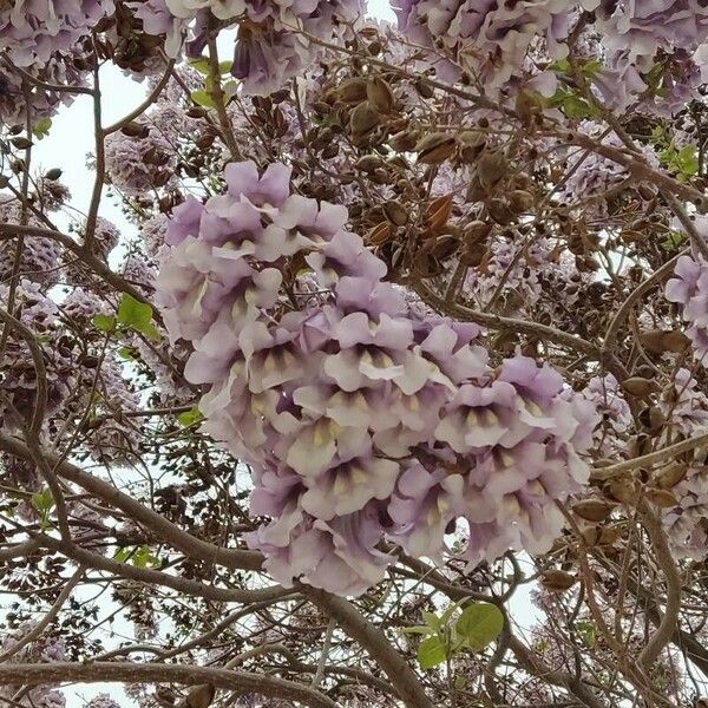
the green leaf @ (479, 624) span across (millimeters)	36
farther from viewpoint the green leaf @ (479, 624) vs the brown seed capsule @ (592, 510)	green leaf
